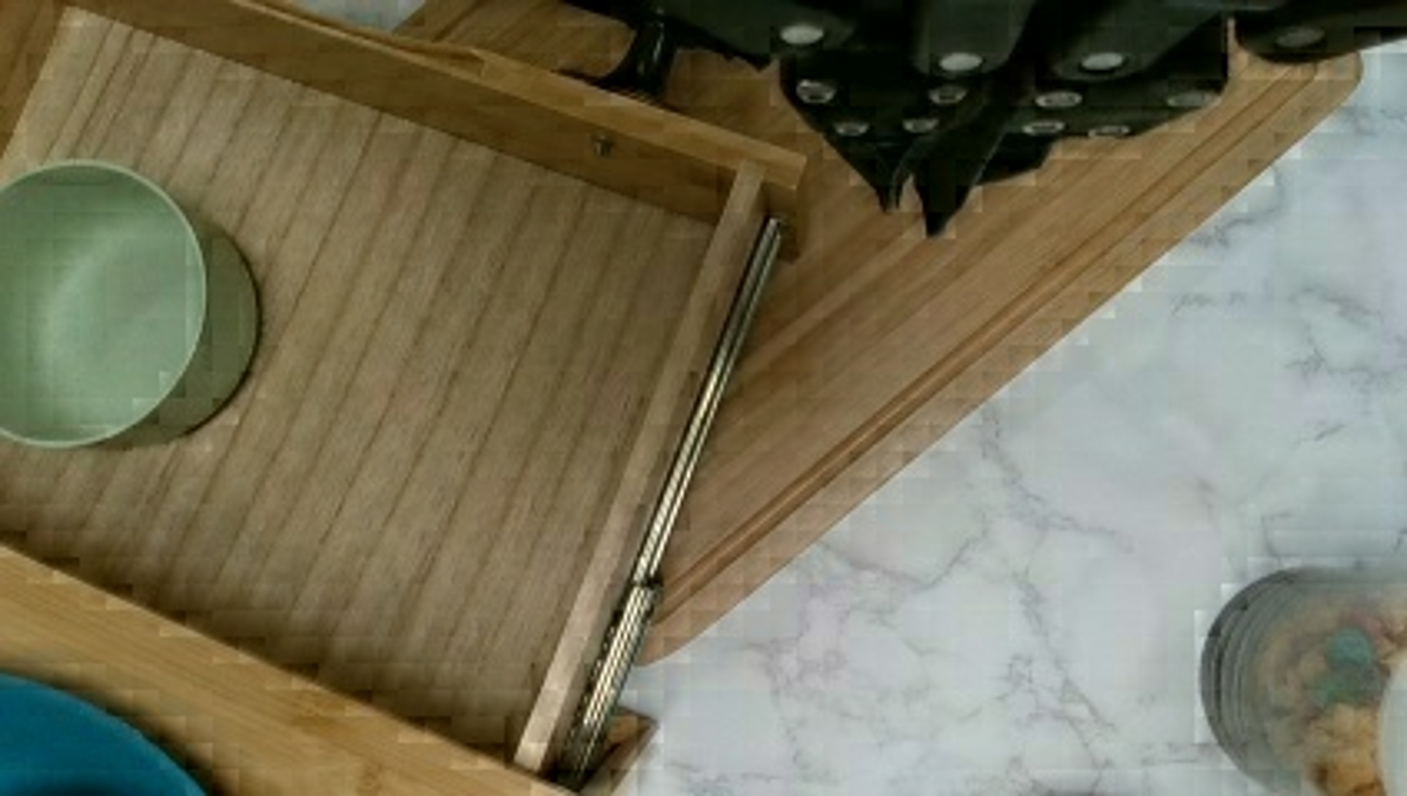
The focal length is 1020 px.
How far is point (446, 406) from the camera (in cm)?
43.2
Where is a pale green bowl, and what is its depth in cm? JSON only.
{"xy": [94, 300], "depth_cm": 44.7}
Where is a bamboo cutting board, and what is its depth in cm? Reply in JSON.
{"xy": [930, 363], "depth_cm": 43.2}
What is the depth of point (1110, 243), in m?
0.431
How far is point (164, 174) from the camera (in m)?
0.455
